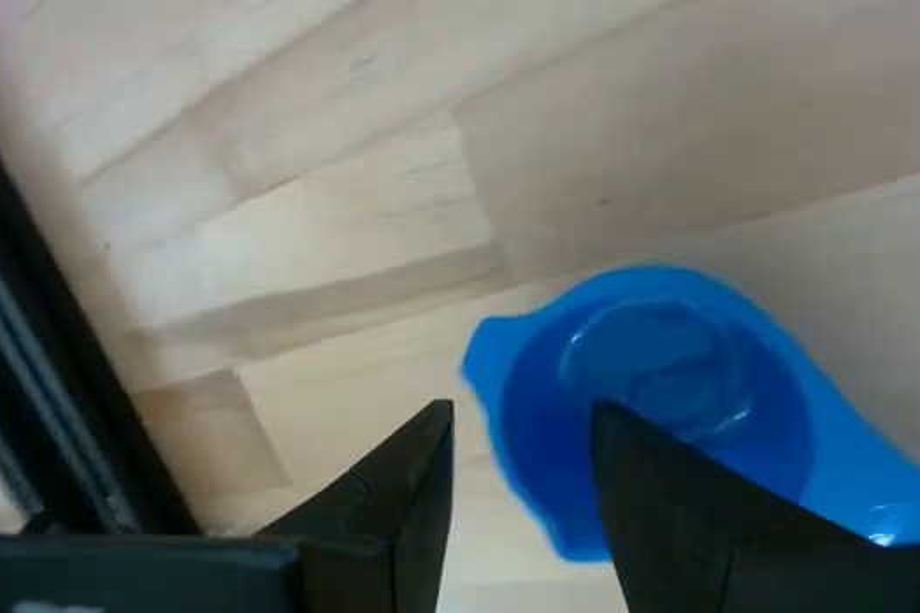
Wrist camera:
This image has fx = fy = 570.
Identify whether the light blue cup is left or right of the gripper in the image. The answer is right.
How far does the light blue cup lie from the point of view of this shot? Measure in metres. Estimated at 0.129 meters.
